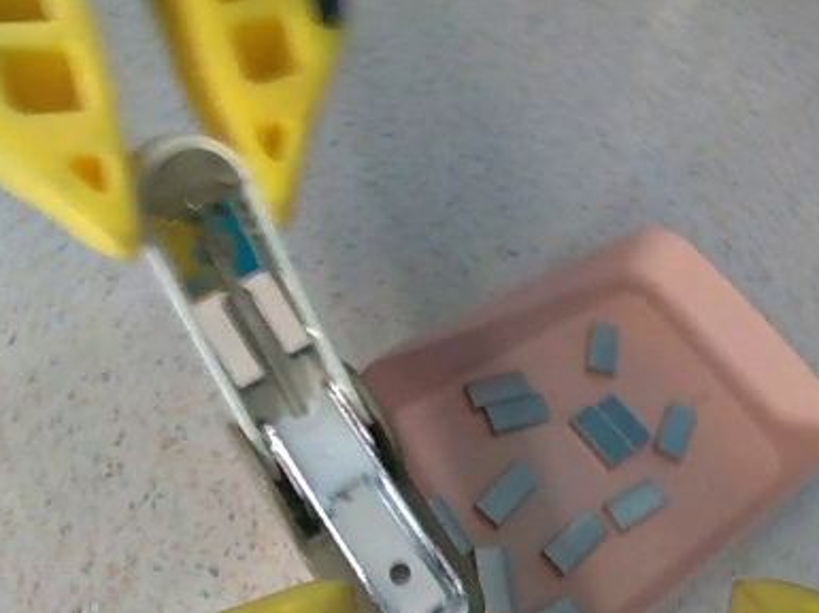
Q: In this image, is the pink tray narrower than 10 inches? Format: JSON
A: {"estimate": true}
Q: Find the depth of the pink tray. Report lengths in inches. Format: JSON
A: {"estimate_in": 15.8}
